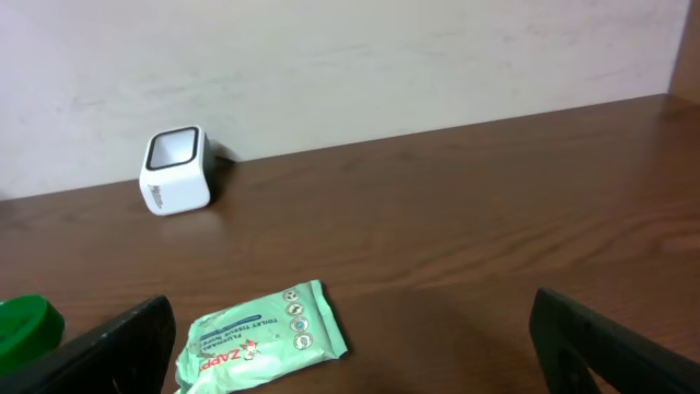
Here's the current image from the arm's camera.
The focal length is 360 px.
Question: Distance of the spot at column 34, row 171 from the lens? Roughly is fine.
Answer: 608 mm.

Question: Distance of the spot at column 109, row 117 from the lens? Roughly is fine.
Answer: 566 mm.

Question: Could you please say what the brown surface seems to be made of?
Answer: It seems to be made of wood, or a wood-look material.

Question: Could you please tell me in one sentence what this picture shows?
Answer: It shows a brown wooden surface against a pale wall, with a light green tissue packet, a small white box-like object and a round green object on it, and dark gripper fingers at the lower edges.

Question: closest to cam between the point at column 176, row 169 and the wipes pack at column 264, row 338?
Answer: The wipes pack.

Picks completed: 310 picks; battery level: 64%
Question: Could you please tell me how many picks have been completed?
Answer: 310 picks

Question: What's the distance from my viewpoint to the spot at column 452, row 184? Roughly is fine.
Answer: 447 mm.

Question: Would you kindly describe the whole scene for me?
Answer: A dark brown tabletop with a wood grain stretches back to a plain pale wall. A light green packet lies near the front, a bright green round object is partly in view at the left, and a small white object with a grey top stands near the wall. Two dark gripper fingers reach in from the bottom corners.

